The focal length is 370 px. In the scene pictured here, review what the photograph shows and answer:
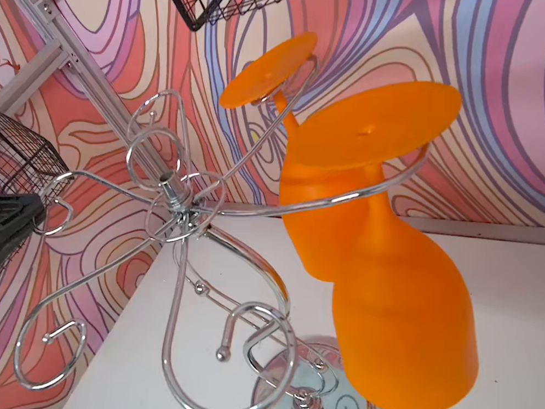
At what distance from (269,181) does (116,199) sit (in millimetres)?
313

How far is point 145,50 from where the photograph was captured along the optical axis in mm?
578

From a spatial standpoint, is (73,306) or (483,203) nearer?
(483,203)

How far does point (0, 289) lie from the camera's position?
20.91 inches

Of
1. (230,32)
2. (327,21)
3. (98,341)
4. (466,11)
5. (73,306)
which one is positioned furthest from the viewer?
(98,341)

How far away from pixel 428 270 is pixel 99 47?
61.3 centimetres

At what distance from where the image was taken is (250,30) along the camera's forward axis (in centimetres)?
49.4

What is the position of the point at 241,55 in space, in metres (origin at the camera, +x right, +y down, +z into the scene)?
(-0.048, -0.186, 0.522)

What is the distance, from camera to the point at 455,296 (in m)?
0.232

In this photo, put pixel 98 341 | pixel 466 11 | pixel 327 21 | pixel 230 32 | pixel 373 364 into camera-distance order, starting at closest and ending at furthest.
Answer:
pixel 373 364
pixel 466 11
pixel 327 21
pixel 230 32
pixel 98 341

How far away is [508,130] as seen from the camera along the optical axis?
457mm

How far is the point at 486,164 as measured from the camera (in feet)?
1.626

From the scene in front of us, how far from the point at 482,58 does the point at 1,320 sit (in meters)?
0.731

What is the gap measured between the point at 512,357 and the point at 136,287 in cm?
64.4

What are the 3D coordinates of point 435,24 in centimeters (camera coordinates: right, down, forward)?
(14.8, -15.7, 41.4)

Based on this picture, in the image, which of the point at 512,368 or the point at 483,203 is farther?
the point at 483,203

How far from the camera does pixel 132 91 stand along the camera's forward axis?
0.660 m

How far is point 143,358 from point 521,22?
23.68 inches

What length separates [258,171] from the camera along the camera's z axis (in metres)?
0.673

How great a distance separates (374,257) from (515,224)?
1.273 feet

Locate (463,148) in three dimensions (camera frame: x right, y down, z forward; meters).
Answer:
(0.211, -0.056, 0.491)

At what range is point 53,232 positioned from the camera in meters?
0.600

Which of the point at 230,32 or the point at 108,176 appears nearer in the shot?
the point at 230,32
